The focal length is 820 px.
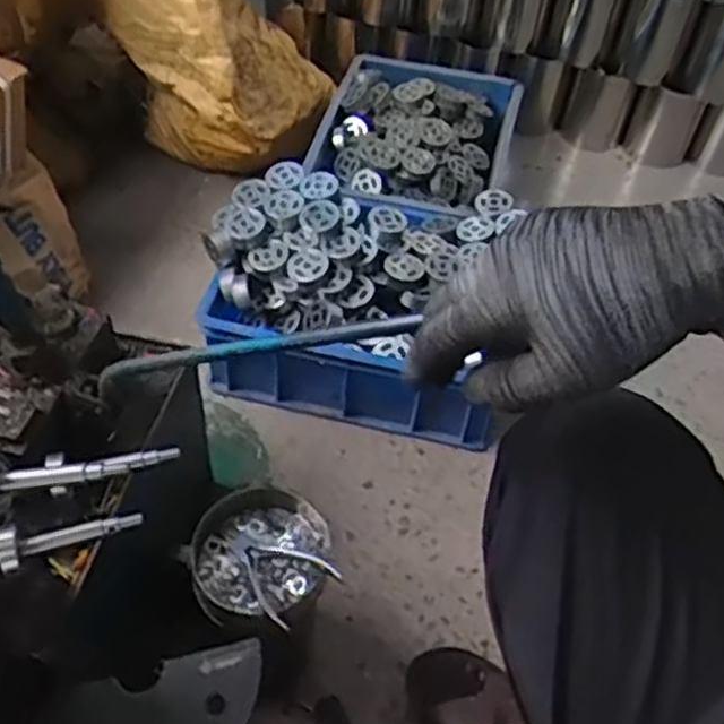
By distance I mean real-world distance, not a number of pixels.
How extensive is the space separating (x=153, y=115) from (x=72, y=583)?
3.285 ft

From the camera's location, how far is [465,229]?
115.1cm

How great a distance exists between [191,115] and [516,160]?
60.9 centimetres

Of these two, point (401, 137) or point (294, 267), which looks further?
point (401, 137)

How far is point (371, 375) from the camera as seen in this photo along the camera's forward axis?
106.4 centimetres

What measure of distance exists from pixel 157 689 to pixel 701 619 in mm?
431

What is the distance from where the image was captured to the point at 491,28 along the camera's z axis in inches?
61.17

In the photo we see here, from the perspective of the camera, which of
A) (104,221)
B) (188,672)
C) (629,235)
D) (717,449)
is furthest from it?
(104,221)

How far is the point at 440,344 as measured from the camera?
15.89 inches

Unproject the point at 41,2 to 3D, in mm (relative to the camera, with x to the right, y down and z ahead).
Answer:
(-466, -521, 1162)

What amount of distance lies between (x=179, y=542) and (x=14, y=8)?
78.0 centimetres

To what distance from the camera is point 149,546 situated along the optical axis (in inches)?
33.37

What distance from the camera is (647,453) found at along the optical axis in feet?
1.758

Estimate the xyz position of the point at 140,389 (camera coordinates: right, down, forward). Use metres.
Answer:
(-0.216, 0.027, 0.804)

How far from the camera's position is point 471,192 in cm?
129.2

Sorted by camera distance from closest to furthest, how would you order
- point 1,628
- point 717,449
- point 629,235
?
point 629,235 → point 1,628 → point 717,449

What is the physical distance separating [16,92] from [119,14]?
0.763ft

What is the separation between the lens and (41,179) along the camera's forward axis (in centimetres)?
111.0

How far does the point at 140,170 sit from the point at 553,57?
79.5cm

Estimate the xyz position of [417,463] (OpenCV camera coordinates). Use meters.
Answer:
(0.075, 0.135, 1.116)

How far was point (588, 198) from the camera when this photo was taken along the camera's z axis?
60.29 inches

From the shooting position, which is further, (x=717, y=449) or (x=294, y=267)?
(x=717, y=449)

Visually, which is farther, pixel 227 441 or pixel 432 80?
pixel 432 80
